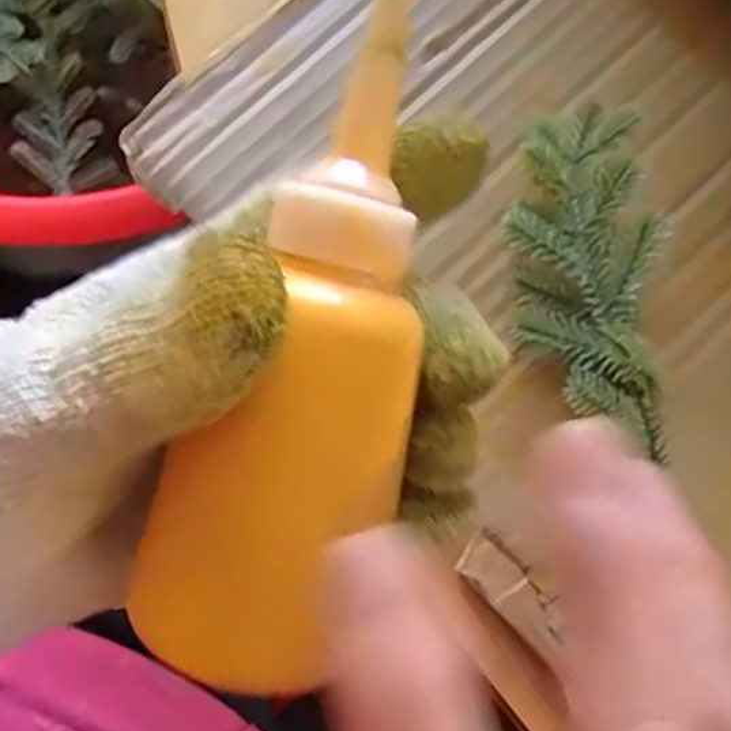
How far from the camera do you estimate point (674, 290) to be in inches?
10.35

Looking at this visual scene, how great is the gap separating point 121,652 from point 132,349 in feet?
0.952

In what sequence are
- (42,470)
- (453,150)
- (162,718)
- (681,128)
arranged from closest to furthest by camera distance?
1. (42,470)
2. (453,150)
3. (681,128)
4. (162,718)

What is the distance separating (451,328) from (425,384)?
0.014 meters

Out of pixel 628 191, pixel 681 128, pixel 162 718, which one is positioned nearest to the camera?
pixel 628 191

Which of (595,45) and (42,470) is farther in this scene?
(595,45)

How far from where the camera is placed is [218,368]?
13.4 cm

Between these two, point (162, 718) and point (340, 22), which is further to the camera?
point (162, 718)

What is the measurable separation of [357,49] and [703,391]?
0.166 meters

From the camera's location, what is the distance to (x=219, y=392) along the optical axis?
5.46 inches

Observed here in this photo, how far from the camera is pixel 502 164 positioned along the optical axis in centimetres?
27.1

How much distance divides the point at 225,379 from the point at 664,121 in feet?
0.682

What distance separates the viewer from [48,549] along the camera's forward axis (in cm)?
17.0

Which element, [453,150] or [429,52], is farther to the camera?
[429,52]

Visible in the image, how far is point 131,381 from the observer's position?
14.0 cm

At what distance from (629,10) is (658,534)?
0.209 metres

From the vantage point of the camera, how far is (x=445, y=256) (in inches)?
10.60

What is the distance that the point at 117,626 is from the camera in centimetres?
38.9

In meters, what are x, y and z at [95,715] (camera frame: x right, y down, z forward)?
(-0.117, 0.152, 0.342)

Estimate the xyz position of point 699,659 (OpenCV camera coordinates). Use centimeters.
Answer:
(5.9, 5.2, 14.0)

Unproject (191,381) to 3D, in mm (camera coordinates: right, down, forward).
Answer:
(-30, 3, 136)

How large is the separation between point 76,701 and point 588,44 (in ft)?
1.112

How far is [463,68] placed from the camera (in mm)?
280
